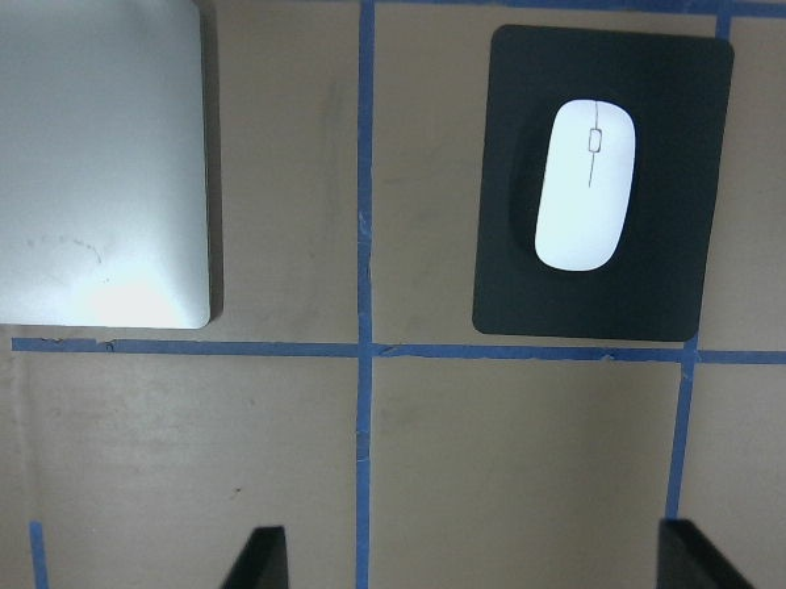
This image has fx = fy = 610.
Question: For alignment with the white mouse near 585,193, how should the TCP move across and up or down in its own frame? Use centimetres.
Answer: 9.3 cm to the right, 11.0 cm up

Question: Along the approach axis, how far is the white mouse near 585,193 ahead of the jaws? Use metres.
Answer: approximately 0.254 m

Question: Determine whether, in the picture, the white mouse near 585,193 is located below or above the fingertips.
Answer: above

